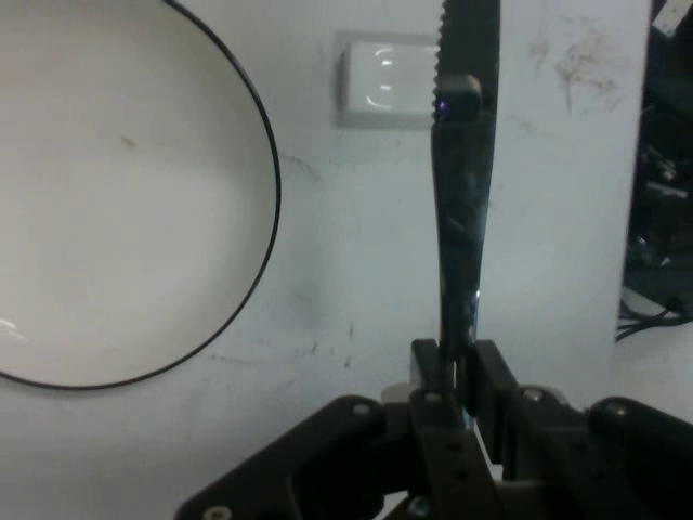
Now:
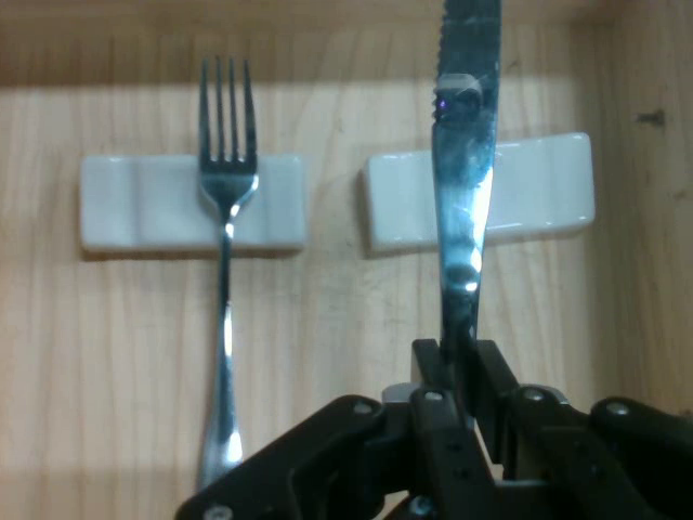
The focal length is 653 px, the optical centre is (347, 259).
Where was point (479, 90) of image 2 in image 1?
moved
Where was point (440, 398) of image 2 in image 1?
on the gripper
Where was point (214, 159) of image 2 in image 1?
out of view
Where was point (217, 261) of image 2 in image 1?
out of view
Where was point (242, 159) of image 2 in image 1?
out of view
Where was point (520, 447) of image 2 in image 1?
on the gripper
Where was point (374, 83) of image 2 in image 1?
out of view
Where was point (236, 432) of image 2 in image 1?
out of view
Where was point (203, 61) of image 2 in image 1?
out of view
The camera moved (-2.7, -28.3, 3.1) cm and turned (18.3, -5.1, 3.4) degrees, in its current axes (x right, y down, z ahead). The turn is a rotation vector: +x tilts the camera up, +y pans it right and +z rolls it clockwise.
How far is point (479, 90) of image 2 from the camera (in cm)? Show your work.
Match in image 1: it moved, so can't triangulate
Depth by eye ≈ 16.4 cm
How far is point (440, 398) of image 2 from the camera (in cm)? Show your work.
Match in image 1: it moves with the camera, so can't triangulate
Depth by eye ≈ 13.6 cm
